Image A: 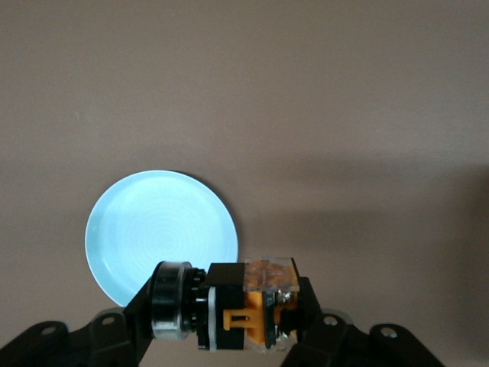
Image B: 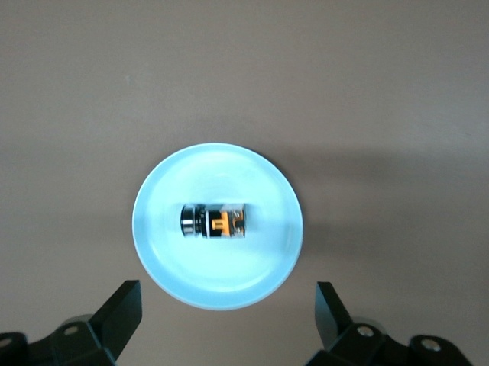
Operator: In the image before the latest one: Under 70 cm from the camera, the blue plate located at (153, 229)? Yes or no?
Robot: Yes.
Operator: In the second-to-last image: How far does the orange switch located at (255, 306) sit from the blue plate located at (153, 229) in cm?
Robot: The real-world distance between the blue plate located at (153, 229) and the orange switch located at (255, 306) is approximately 26.6 cm.
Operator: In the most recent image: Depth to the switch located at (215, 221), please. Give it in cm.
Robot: The range from the camera to the switch located at (215, 221) is 30.2 cm.
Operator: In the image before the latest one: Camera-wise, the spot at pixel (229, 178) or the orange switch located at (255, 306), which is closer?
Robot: The nearer to the camera, of the spot at pixel (229, 178) and the orange switch located at (255, 306), is the orange switch located at (255, 306).
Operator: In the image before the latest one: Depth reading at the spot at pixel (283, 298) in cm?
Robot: Seen from the camera, the spot at pixel (283, 298) lies at a depth of 12.7 cm.
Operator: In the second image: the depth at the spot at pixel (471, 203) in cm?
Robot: The distance from the camera to the spot at pixel (471, 203) is 32.0 cm.
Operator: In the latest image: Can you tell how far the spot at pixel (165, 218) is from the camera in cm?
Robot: Measured from the camera, the spot at pixel (165, 218) is 33.4 cm away.
